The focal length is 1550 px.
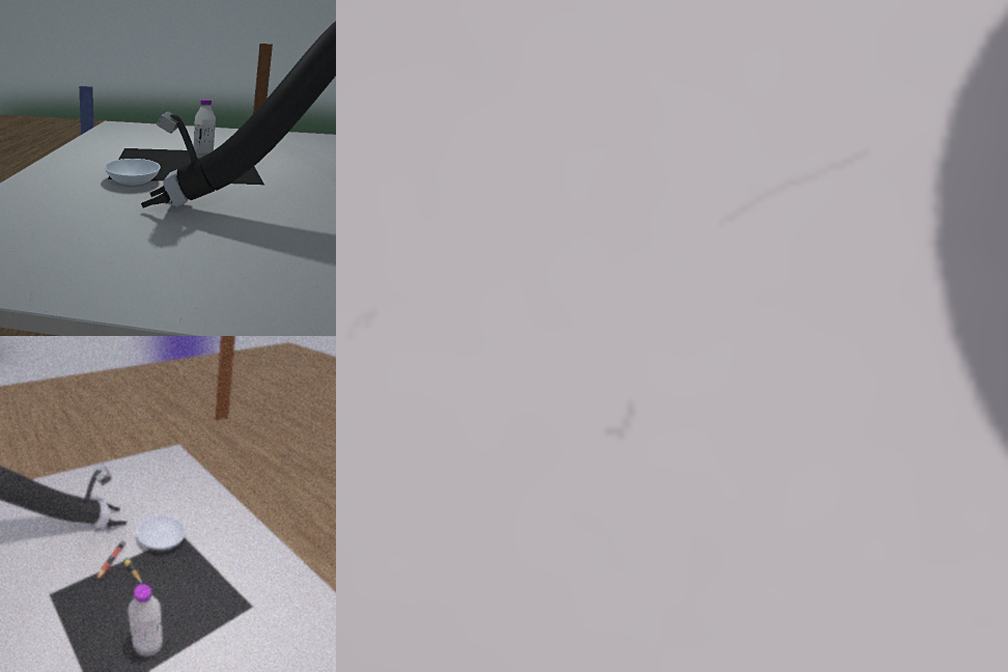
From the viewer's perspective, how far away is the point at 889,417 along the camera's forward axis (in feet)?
0.61

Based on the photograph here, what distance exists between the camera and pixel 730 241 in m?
0.20

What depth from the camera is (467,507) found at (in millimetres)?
177

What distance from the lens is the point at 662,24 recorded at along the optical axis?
216 millimetres
